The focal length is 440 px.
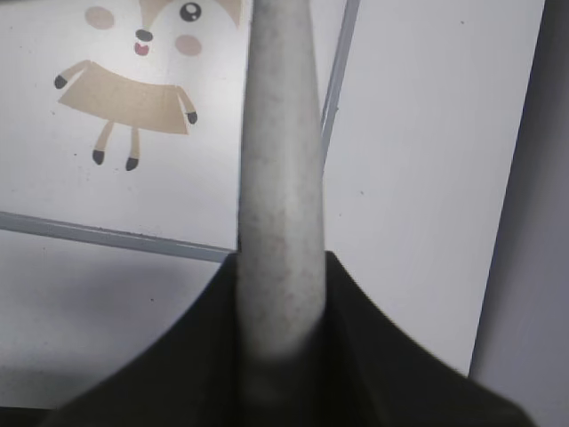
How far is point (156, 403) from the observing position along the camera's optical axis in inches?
2.35

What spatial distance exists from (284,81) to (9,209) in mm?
174

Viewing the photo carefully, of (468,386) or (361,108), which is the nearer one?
(468,386)

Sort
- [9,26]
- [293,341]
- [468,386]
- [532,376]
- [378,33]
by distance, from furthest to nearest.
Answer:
[532,376] → [378,33] → [9,26] → [293,341] → [468,386]

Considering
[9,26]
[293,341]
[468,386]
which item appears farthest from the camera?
[9,26]

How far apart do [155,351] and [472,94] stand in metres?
0.261

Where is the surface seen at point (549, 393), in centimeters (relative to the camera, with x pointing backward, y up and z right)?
(-28.4, -12.7, 17.1)

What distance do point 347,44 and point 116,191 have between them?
0.149m

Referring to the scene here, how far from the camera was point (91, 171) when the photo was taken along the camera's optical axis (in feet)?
0.707

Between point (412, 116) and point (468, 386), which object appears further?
point (412, 116)

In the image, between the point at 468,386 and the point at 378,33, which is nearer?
the point at 468,386

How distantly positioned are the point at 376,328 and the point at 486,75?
9.68 inches

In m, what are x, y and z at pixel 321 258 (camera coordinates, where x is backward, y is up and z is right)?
(-0.097, -0.014, 0.008)

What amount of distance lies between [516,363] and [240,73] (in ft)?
0.805

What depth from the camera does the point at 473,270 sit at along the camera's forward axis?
28.6 cm

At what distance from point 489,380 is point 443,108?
17.8 centimetres

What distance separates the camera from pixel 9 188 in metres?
0.206

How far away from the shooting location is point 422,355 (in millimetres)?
72

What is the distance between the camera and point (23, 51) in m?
0.205

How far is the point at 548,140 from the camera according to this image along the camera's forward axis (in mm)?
285

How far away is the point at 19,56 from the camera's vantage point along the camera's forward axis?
0.670ft

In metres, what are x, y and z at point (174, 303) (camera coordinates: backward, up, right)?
(-0.236, -0.058, -0.060)

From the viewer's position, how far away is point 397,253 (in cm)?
27.1
